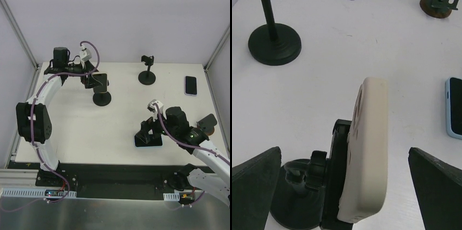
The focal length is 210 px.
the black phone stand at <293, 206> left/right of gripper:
left
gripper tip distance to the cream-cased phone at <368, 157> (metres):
0.051
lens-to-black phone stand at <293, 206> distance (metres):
0.324
